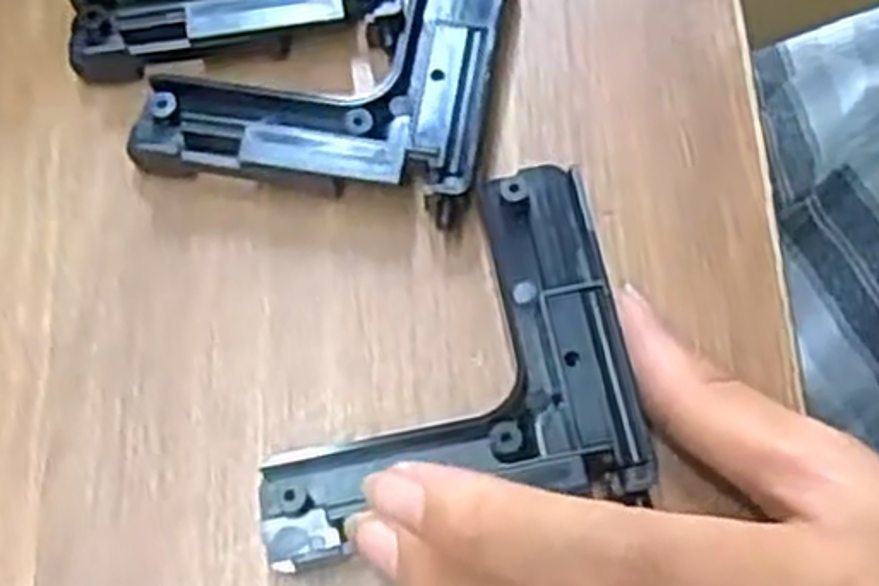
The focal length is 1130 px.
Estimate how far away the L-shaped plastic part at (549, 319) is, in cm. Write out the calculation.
Opposite edges: (258, 506), (650, 429)
Real size ≈ 8.0 cm
Size in pixels = √((650 - 258)² + (506 - 429)²) = 399 px
Depth = focal length × real size / size in pixels = 1130 × 8.0 / 399 = 22.7 cm
